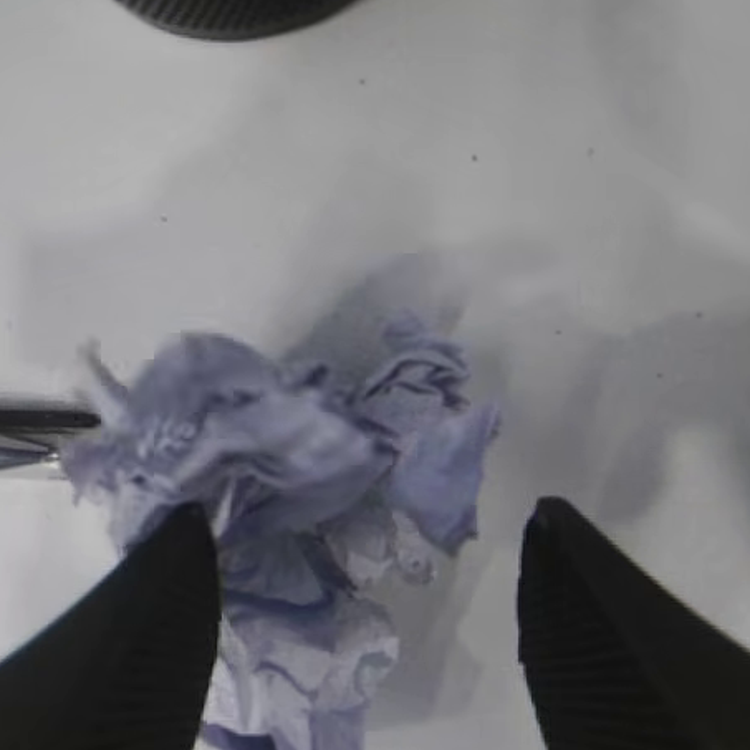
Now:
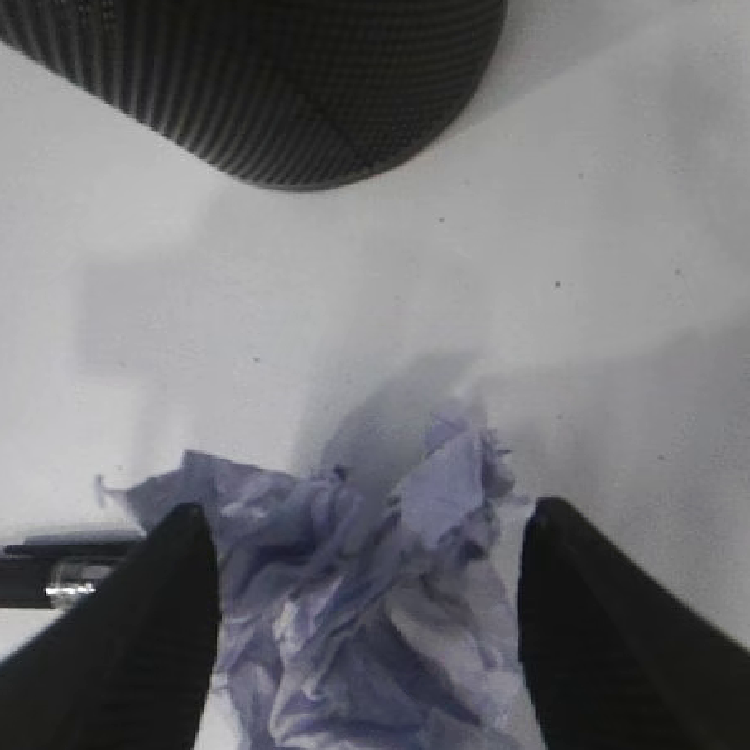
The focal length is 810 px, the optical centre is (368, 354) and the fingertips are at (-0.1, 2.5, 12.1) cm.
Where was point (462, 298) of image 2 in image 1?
[394, 173]
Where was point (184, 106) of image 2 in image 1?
out of view
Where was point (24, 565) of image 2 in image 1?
out of view
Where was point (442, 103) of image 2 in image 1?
out of view
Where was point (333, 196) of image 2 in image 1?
[253, 49]
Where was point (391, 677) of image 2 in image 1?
[305, 558]
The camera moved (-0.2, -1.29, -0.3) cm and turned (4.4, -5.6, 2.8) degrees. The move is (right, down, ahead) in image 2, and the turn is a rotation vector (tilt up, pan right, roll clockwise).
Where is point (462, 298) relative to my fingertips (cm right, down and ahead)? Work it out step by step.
In image 1: (394, 173)
Lens distortion: small
Without the rotation = (394, 173) rotated by (-4.4, 5.6, -2.8) degrees = (465, 233)
Disparity in y = 233 − 298 = -65 px
Pixels from centre = 233 − 354 = -121 px
Depth = (focal length × move down − pixels from centre × move ahead) ÷ disparity = (810 × (-1.29) − (-121) × (-0.3)) ÷ (-65) = (-1044.9 − 36.3) ÷ (-65) = -1081.2 ÷ (-65) = 16.6 cm
Right of the camera = (x − centre x) × depth ÷ focal length = (462 − 368) × 16.6 ÷ 810 = 1.9 cm
Down from the camera = (y − centre y) × depth ÷ focal length = (298 − 354) × 16.6 ÷ 810 = -1.1 cm
Offset = (right, down, depth) − fingertips = (1.9, -1.1, 16.6) − (-0.1, 2.5, 12.1) = (2.0, -3.6, 4.5) cm
Would the fingertips close on that exact spot? no
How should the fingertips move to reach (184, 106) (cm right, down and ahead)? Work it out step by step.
In image 1: out of view, so can't triangulate
Estimated depth ≈ 11.1 cm
Right of the camera = (x − centre x) × depth ÷ focal length = (184 − 368) × 11.1 ÷ 810 = -2.5 cm
Down from the camera = (y − centre y) × depth ÷ focal length = (106 − 354) × 11.1 ÷ 810 = -3.4 cm
Offset = (right, down, depth) − fingertips = (-2.5, -3.4, 11.1) − (-0.1, 2.5, 12.1) = (-2.4, -5.9, -1.0) cm
Would the fingertips close on that exact spot? no
